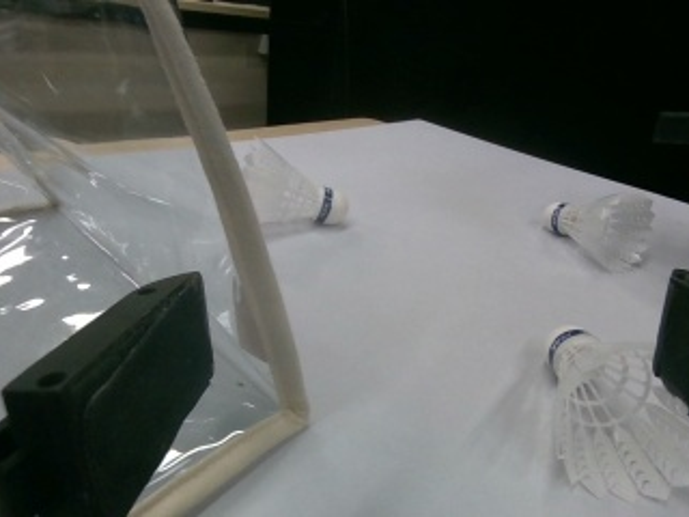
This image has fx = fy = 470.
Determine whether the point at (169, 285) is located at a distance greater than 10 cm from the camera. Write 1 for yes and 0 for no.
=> 0
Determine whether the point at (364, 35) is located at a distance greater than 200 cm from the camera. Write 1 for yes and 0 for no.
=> 0
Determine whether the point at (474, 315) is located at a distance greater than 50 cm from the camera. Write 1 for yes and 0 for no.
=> 0
